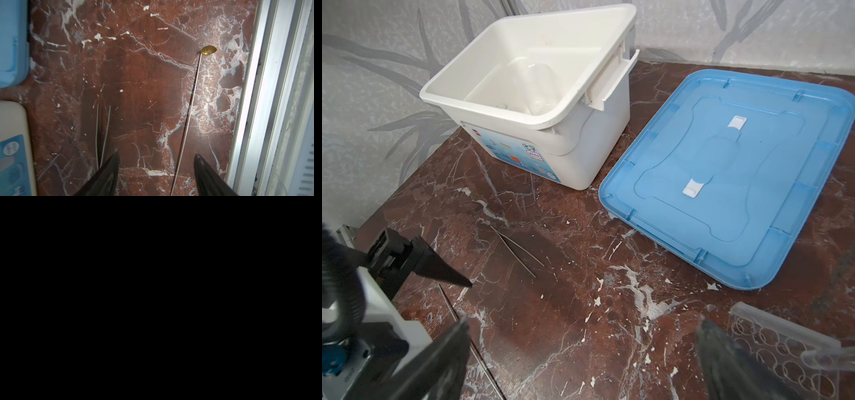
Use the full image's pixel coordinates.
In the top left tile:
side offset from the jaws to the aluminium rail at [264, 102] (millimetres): 158 to the right
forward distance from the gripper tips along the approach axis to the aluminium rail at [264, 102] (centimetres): 7.5
